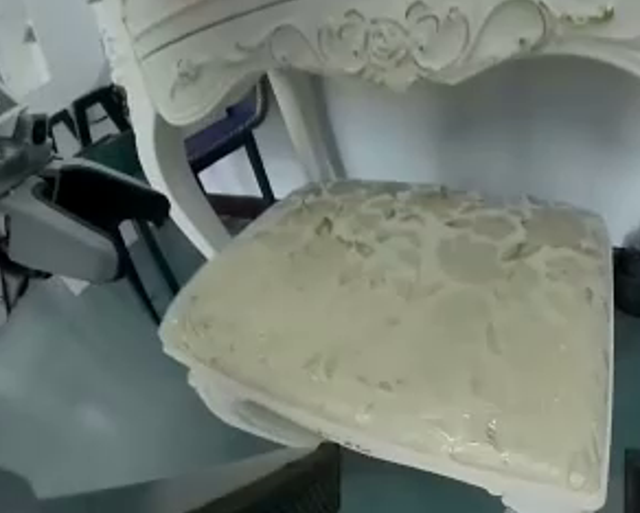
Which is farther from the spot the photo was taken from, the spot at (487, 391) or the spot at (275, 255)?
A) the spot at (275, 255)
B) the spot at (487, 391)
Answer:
A
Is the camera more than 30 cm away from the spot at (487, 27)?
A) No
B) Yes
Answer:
A
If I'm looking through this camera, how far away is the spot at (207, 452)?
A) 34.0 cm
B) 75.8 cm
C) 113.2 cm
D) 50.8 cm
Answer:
B
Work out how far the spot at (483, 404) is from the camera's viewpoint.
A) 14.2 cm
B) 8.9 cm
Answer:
A
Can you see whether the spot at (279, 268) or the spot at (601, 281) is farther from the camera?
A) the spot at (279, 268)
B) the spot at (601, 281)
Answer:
A
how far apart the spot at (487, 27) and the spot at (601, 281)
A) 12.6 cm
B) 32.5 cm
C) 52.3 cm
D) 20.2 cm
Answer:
D
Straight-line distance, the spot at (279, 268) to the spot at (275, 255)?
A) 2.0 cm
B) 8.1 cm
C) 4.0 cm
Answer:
A
